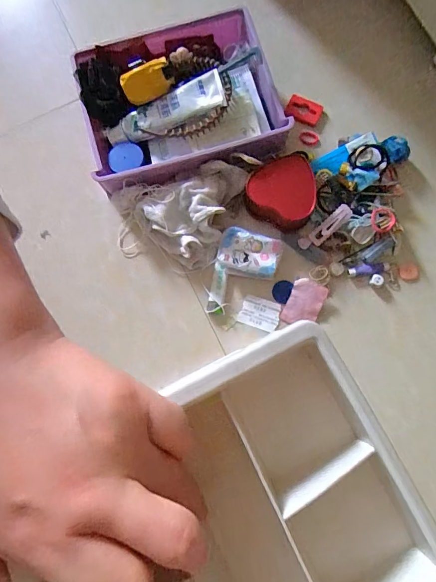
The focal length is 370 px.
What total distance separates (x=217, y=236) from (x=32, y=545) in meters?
0.400

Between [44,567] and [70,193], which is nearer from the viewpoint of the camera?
[44,567]

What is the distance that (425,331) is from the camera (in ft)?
1.661

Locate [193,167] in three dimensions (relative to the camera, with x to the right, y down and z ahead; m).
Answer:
(-0.032, -0.161, 0.488)

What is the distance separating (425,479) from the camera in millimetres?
460

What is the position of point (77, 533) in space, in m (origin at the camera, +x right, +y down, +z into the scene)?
(-0.053, 0.092, 0.142)

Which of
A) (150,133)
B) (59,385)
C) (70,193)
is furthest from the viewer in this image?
(70,193)

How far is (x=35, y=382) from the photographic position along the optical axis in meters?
0.162

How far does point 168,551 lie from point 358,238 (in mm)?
448

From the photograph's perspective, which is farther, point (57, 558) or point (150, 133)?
point (150, 133)

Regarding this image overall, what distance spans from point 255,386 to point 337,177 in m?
0.365

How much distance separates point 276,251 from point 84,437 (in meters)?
0.384

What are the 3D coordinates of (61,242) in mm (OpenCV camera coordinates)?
(-226, -69, 541)

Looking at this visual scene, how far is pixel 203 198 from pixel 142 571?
1.344 feet

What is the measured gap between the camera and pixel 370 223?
49.4cm

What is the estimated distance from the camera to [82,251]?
0.541 m

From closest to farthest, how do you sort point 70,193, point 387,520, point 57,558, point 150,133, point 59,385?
point 57,558 → point 59,385 → point 387,520 → point 150,133 → point 70,193

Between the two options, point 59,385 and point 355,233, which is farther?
point 355,233

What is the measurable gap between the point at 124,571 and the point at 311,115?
22.25 inches

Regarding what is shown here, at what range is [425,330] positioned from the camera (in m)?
0.506

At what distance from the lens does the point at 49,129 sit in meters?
0.562

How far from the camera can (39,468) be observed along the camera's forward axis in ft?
0.486

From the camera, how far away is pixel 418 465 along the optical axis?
465 millimetres
